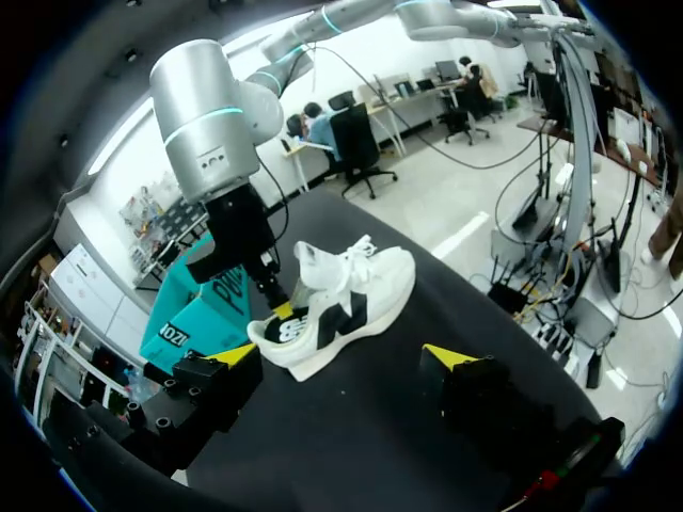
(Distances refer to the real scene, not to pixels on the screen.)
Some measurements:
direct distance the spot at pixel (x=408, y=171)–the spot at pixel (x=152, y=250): 382.6 centimeters
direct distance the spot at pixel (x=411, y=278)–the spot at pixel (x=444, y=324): 9.2 centimeters
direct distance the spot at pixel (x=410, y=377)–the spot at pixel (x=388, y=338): 7.3 centimeters
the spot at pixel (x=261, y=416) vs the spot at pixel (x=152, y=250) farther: the spot at pixel (x=152, y=250)
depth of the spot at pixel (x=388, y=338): 32.6 centimeters
